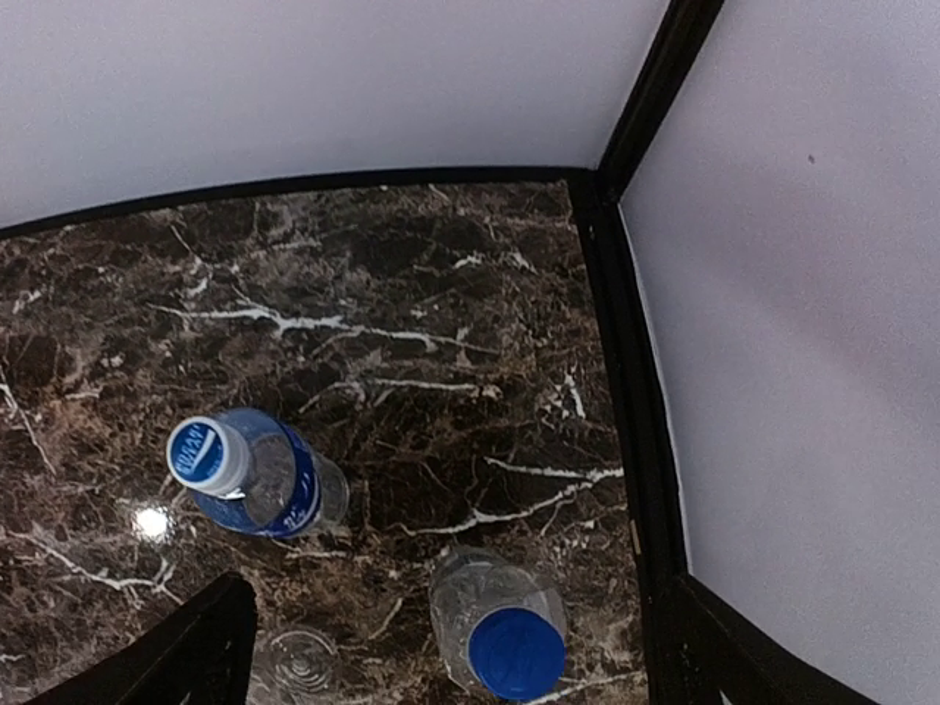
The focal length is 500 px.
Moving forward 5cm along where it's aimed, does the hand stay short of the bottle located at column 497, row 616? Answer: Nope.
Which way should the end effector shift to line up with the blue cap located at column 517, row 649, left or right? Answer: Right.
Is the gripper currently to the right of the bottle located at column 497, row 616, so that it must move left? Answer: Nope.
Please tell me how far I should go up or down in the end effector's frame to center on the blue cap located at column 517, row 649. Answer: 63mm down.
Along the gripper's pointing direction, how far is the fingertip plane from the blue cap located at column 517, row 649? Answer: 27mm.
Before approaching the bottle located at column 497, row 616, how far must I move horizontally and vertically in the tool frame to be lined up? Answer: 13mm right and 58mm down.
